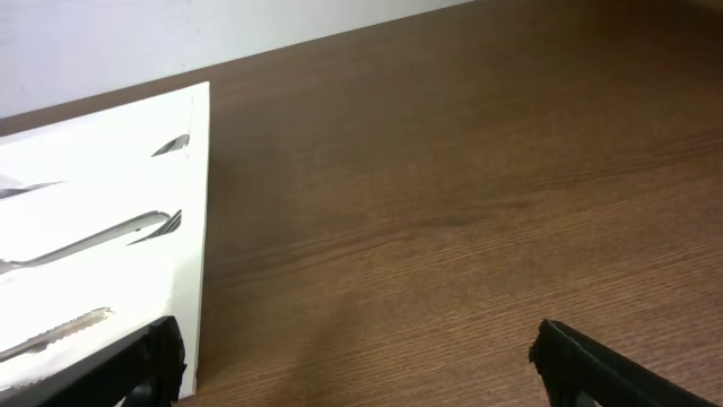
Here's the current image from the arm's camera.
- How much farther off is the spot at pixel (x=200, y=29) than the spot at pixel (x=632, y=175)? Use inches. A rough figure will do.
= 9
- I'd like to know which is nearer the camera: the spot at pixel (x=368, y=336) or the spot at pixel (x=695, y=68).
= spot at pixel (x=368, y=336)
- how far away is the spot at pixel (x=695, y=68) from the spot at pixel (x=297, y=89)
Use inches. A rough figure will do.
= 17
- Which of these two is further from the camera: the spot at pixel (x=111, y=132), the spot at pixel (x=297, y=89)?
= spot at pixel (x=297, y=89)
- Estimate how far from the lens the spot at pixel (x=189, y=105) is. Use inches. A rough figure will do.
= 15
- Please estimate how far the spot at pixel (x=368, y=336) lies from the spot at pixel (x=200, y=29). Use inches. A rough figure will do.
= 20
